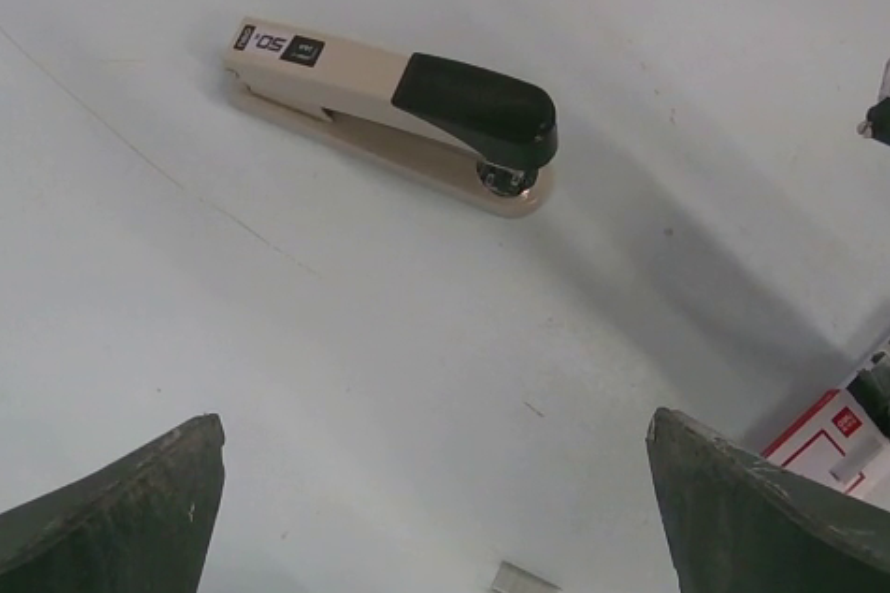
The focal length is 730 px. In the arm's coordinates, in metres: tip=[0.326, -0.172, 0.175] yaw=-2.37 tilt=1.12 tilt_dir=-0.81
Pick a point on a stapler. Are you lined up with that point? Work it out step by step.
Stapler: pixel (459, 128)
Spot straight below the gripper: (436, 469)
Gap right in the picture ≈ 0.010 m
Gap up in the picture ≈ 0.130 m
Picture right, in the arm's axes = (cos(yaw), sin(yaw)) = (cos(-2.37), sin(-2.37)) = (-0.717, -0.697)
Picture up, in the arm's axes = (-sin(yaw), cos(yaw)) = (0.697, -0.717)
Move = gap right · picture right + gap up · picture up = 0.010 · (-0.717, -0.697) + 0.130 · (0.697, -0.717) = (0.083, -0.100) m
New position = tip + move = (0.326, -0.172) + (0.083, -0.100) = (0.409, -0.272) m
Distance to move = √(0.083² + (-0.100)²) = 0.130 m
Lined up (within 0.02 m)? 0.130 ≥ 0.02, so no
